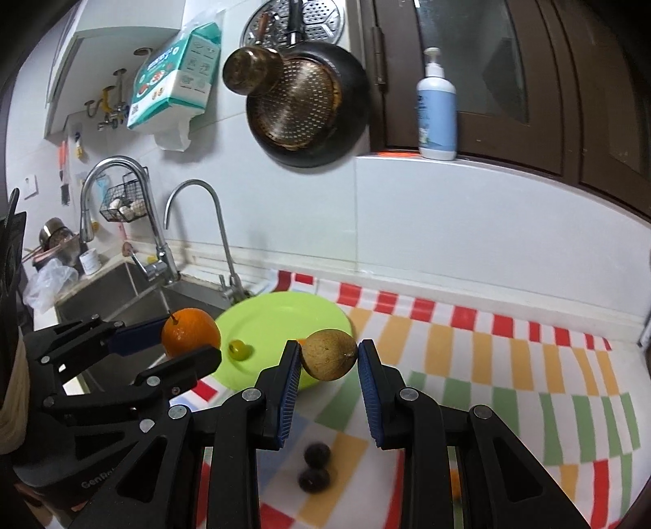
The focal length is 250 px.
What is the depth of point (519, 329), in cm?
32.9
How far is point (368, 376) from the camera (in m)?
0.093
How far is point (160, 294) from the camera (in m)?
0.551
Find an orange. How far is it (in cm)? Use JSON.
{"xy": [188, 329], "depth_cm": 13.2}
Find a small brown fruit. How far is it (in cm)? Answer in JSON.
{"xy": [328, 357], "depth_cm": 11.2}
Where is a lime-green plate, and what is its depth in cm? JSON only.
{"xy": [267, 320], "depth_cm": 40.4}
